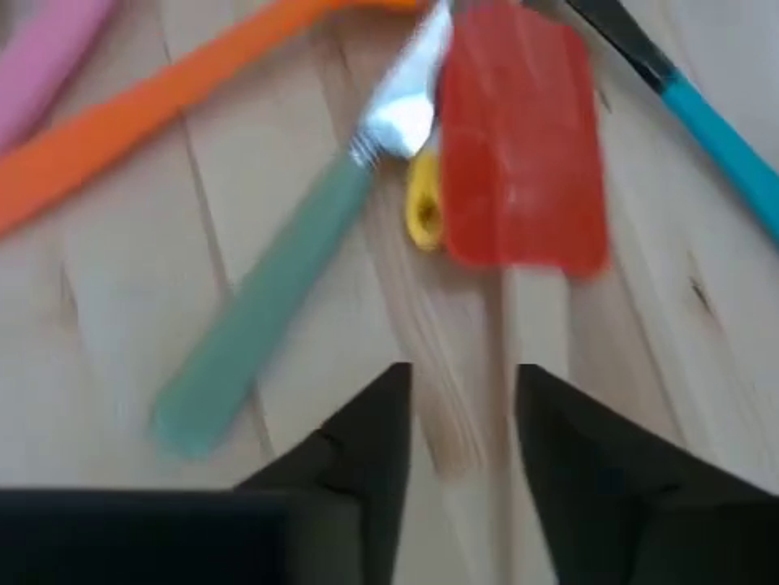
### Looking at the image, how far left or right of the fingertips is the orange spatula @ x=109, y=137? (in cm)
left by 10.2 cm

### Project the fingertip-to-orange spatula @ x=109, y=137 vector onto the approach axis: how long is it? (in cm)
about 6.7 cm

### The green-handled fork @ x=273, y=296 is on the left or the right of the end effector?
left

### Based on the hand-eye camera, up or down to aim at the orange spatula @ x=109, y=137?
up

